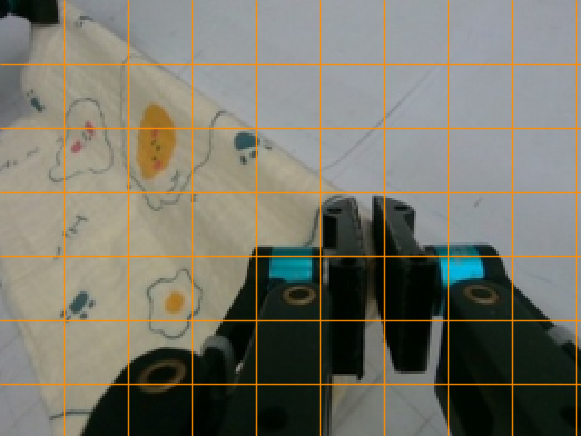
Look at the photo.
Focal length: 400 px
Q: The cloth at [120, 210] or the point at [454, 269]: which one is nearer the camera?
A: point at [454, 269]
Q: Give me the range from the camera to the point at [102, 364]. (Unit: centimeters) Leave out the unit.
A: 16.9
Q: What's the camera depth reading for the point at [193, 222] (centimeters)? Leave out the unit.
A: 17.5
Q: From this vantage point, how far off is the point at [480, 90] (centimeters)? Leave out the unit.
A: 16.9
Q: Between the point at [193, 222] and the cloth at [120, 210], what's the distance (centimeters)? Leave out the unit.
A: 5.7
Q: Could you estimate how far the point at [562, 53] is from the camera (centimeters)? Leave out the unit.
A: 16.3
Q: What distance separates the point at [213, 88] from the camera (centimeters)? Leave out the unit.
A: 23.8
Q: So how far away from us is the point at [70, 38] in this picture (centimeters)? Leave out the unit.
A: 25.5
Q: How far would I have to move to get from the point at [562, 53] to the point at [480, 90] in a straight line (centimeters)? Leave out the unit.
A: 3.8
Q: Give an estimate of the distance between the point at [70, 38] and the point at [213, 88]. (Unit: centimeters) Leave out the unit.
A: 9.8
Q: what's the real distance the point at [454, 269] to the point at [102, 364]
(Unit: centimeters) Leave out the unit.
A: 15.2
